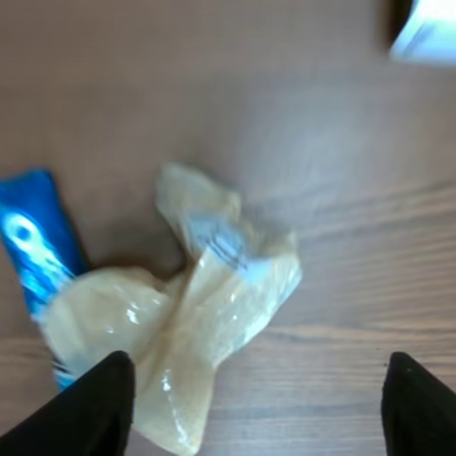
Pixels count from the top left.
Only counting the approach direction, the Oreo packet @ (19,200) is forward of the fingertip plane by 21 centimeters.
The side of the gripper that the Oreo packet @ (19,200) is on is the left.
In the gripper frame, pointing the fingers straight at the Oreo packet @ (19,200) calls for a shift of 17 centimeters to the left and 4 centimeters down.
